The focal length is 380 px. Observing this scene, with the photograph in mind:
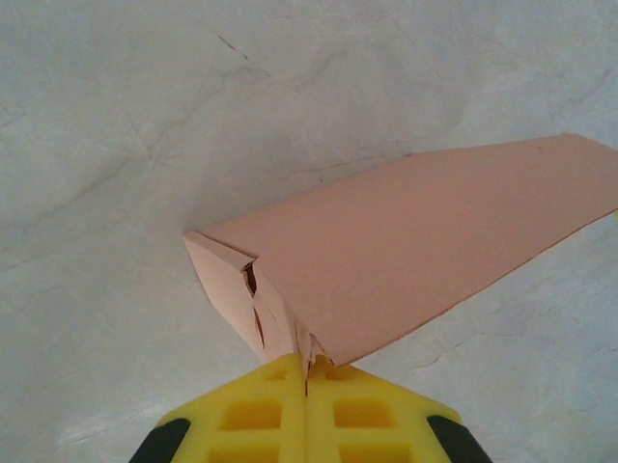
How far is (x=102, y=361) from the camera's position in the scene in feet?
0.596

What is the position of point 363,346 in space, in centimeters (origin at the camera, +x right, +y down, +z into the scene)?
(1.3, 2.4, 8.1)

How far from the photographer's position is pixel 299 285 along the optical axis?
97 mm

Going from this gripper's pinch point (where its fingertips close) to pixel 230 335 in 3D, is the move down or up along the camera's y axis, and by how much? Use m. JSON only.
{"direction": "down", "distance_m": 0.021}

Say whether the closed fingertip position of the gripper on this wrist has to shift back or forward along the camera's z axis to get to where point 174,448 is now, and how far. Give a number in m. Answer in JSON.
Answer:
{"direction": "back", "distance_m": 0.037}

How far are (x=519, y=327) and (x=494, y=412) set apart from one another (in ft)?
0.254

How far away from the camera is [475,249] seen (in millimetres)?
106

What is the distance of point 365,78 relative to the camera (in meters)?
0.225

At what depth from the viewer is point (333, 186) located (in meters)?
0.206

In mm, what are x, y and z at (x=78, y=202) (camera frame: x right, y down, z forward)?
(-101, -14, 168)

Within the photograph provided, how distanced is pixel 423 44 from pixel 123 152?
0.631 feet

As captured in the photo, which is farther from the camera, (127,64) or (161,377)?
(161,377)

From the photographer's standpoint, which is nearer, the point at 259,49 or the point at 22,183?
the point at 22,183

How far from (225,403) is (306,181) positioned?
0.161 m

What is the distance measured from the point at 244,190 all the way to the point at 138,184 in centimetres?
5.2

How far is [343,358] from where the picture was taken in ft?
0.261

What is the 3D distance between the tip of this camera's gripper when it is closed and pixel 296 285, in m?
0.022

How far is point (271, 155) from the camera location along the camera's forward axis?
206mm

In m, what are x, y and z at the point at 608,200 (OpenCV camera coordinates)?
(0.101, -0.011, 0.124)

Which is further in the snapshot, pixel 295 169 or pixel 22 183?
pixel 295 169

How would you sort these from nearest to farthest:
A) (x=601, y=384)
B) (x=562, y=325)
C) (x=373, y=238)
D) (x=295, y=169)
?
(x=373, y=238) < (x=295, y=169) < (x=562, y=325) < (x=601, y=384)

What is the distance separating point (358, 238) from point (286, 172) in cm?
10.9

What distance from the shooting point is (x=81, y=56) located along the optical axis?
16.1 centimetres

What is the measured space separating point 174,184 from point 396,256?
124mm

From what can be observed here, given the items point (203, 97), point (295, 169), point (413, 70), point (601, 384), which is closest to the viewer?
point (203, 97)

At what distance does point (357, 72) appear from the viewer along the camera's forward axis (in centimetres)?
22.2

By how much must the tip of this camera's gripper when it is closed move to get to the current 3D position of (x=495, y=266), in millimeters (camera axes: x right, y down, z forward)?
(50, -26, 8)
